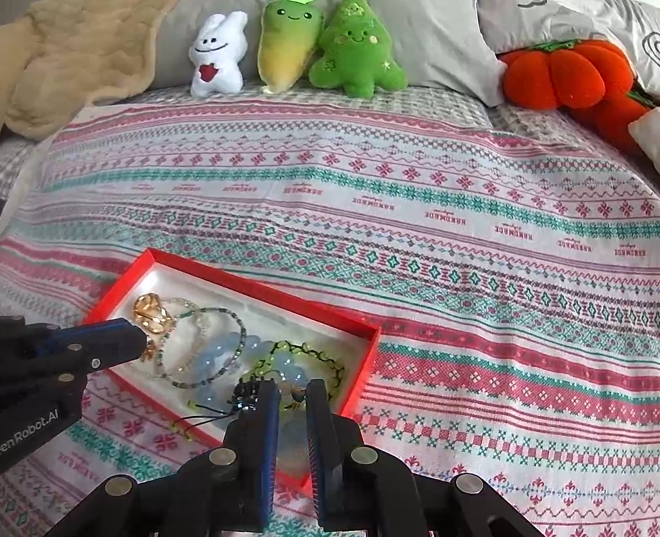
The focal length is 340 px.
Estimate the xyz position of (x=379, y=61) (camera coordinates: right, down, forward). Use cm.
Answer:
(9.1, -34.9, 49.4)

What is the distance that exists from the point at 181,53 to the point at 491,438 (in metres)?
0.81

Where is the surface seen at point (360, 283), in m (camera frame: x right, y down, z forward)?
(0.023, 0.011, 0.255)

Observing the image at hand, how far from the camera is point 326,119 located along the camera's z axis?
39.1cm

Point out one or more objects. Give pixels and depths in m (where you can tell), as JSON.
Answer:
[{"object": "orange pumpkin cushion", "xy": [563, 76]}, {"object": "bedspread", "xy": [486, 258], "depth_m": 0.288}, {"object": "beige blanket", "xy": [71, 42]}]

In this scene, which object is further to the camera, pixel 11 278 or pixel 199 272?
pixel 11 278

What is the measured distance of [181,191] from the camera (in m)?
0.36

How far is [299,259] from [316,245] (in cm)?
2.7

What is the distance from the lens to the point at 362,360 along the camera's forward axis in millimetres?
166

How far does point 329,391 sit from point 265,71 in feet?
1.85

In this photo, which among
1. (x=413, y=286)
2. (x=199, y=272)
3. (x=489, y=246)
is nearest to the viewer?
(x=199, y=272)

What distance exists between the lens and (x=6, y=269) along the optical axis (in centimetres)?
27.2

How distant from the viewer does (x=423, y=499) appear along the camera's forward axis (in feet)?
0.20

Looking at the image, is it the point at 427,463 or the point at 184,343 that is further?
the point at 184,343

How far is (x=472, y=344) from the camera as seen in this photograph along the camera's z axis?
8.62 inches

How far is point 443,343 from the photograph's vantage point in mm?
222

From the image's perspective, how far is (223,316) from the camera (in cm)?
20.6

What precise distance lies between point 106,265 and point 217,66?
457mm
